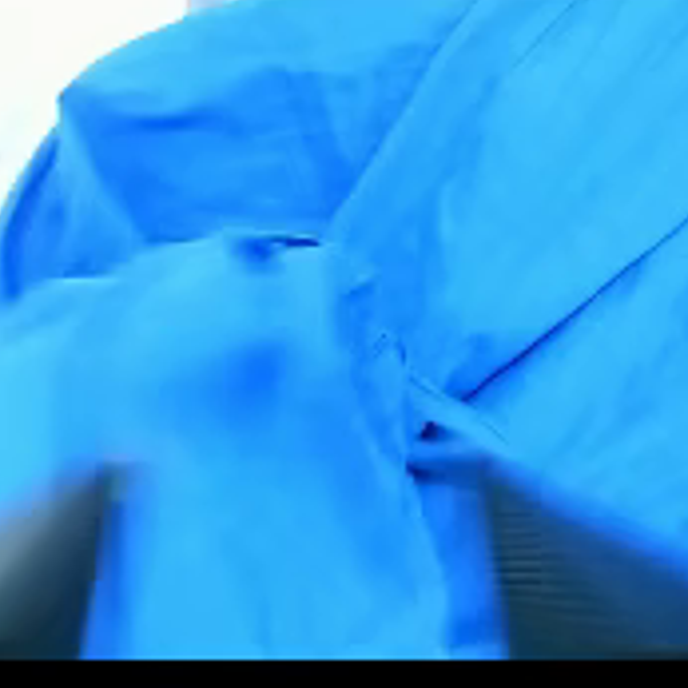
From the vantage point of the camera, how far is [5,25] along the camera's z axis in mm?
448

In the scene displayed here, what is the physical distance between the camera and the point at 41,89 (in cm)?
43.9

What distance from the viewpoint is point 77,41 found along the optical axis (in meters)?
0.434

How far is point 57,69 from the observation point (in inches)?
17.19
